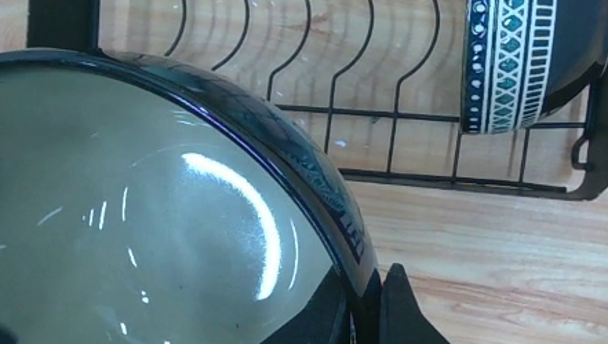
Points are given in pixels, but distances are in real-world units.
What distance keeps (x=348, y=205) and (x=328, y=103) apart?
0.769ft

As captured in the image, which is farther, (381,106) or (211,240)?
(381,106)

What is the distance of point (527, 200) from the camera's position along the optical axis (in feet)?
1.060

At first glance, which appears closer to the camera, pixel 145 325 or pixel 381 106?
pixel 145 325

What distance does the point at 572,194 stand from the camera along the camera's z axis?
29.0 cm

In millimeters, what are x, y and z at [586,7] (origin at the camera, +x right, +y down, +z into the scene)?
(110, -64, 219)

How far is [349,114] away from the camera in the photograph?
347 millimetres

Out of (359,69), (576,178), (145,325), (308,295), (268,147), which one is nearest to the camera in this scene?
(268,147)

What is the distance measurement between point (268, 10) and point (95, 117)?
22.3 cm

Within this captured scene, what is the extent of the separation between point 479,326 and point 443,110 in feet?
0.418

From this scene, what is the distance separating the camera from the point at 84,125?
6.10 inches

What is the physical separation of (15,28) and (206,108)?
0.337 metres

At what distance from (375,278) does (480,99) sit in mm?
135

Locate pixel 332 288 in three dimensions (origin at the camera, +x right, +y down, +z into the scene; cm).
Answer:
(0.6, 2.4, 12.0)

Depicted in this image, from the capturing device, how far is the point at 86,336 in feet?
0.585

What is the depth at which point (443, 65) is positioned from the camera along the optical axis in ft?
1.091

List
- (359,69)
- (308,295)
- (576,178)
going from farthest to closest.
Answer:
(359,69), (576,178), (308,295)

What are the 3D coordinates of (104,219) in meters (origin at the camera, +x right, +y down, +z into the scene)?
(-0.054, 0.013, 0.174)

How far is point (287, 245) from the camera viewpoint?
6.27 inches

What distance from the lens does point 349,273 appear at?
0.112 metres

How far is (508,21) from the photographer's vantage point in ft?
0.705

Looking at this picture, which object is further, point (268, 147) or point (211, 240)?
point (211, 240)

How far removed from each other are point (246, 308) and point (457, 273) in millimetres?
196
